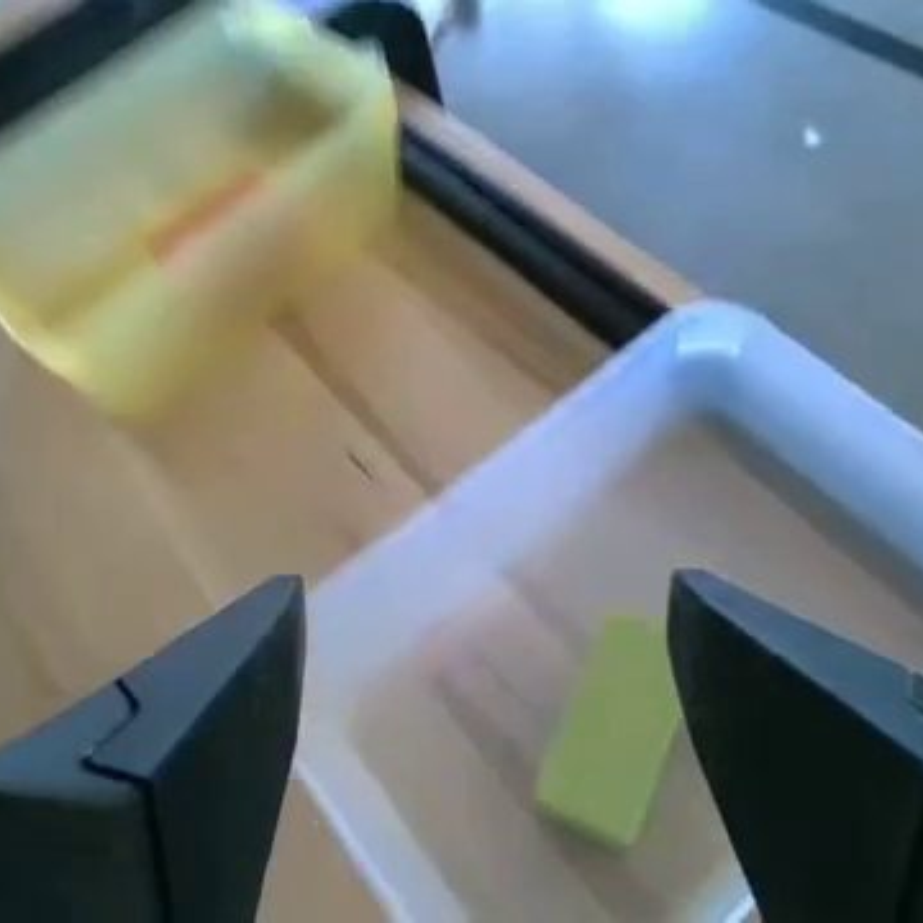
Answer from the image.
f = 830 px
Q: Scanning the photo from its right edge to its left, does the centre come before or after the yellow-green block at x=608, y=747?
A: After
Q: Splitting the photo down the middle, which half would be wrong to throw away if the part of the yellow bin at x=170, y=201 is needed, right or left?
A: Left
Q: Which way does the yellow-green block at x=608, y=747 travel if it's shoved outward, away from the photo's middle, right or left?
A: Right
